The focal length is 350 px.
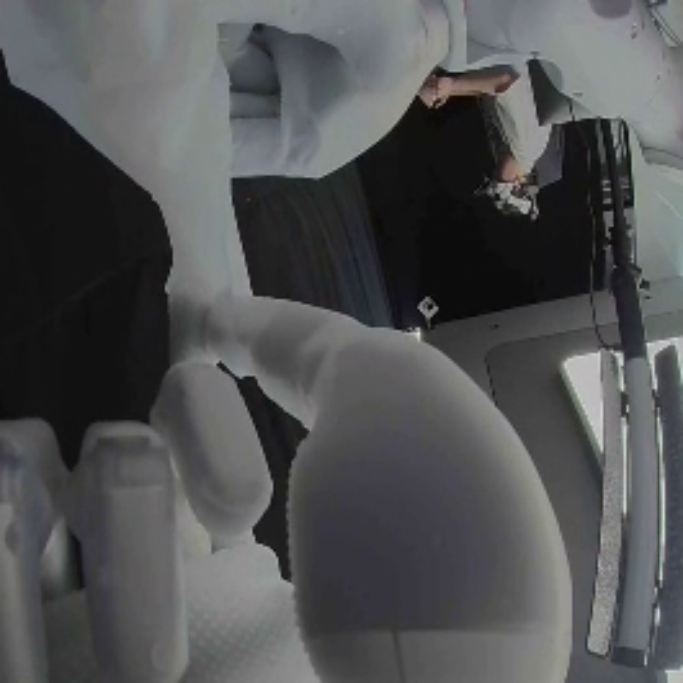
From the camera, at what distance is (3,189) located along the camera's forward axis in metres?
0.326

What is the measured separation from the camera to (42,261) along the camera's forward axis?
0.388 m

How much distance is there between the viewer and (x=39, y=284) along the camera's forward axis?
0.381 metres

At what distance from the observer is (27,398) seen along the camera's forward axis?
343mm
